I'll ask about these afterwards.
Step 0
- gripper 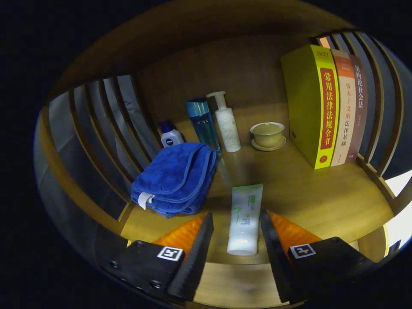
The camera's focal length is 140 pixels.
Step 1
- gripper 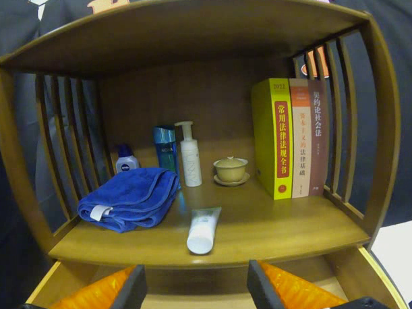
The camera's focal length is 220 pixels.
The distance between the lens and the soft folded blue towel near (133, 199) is 36.4 cm.
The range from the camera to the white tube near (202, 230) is 27.8 cm.
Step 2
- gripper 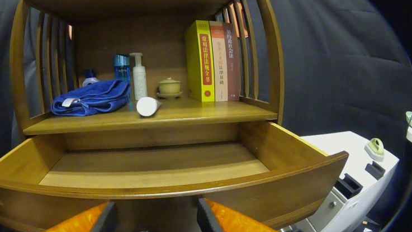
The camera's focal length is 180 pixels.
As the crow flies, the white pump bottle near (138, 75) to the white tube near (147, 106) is 29.4 cm.
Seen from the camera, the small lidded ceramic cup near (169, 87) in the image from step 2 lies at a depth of 55.5 cm.
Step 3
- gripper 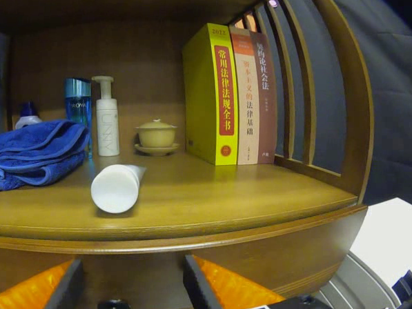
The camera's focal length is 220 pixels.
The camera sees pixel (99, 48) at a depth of 45.0 cm.
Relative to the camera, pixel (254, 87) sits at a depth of 38.6 cm.
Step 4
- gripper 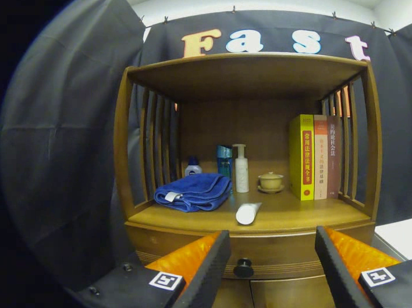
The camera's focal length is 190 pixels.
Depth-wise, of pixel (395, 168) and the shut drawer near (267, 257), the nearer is the shut drawer near (267, 257).
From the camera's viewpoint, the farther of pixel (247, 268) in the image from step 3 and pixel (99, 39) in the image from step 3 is pixel (99, 39) in the image from step 3.
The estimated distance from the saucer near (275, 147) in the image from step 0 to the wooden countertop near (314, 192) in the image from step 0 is 15.6 cm.
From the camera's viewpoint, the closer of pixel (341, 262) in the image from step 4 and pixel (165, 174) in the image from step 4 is pixel (341, 262) in the image from step 4.
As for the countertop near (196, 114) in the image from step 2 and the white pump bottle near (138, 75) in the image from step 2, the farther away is the white pump bottle.
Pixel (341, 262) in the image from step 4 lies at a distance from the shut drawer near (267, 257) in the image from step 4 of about 32.1 cm.
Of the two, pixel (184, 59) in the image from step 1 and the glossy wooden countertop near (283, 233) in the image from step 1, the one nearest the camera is the glossy wooden countertop near (283, 233) in the image from step 1.
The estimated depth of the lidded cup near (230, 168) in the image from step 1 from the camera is 49.2 cm.
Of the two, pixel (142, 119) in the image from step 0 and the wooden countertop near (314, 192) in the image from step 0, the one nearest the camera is the wooden countertop near (314, 192) in the image from step 0.
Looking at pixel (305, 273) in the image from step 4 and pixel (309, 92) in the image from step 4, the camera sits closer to pixel (305, 273) in the image from step 4.
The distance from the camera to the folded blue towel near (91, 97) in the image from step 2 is 35.9 cm.
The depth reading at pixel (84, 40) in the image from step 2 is 50.1 cm.
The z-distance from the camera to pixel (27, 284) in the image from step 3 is 7.1 cm.
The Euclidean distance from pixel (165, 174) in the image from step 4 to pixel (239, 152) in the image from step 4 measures 28.9 cm.
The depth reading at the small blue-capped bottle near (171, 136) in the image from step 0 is 38.7 cm.
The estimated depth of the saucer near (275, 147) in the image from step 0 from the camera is 28.3 cm.
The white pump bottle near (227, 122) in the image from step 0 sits 32.1 cm from the camera.
